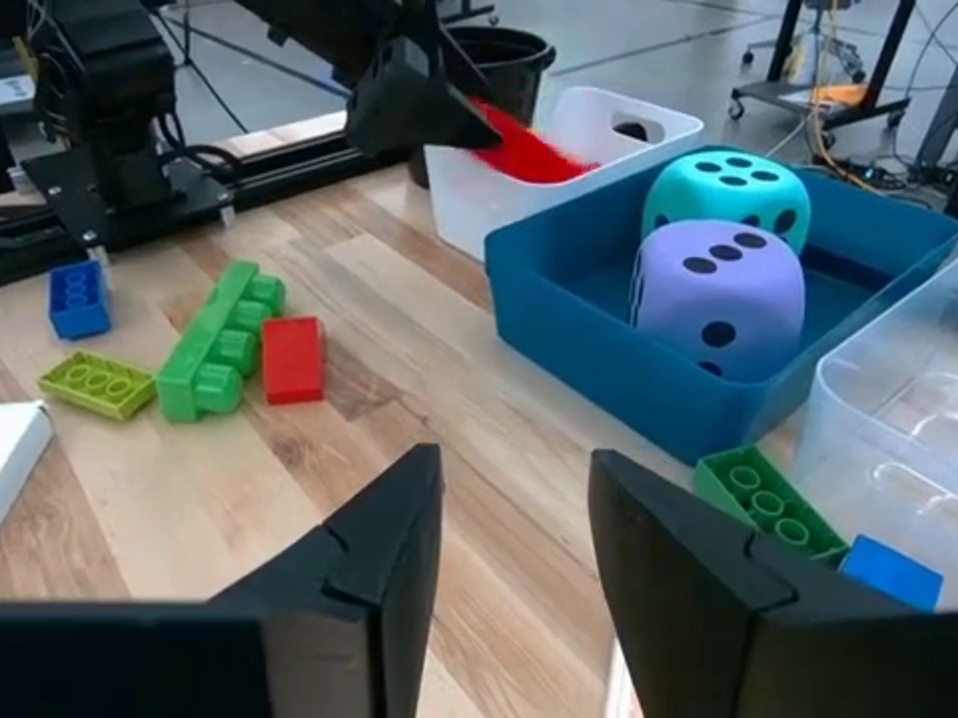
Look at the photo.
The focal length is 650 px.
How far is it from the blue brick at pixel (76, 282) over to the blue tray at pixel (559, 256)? 33.3cm
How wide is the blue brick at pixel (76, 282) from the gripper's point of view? 3.9cm
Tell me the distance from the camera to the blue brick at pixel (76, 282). 44.4cm
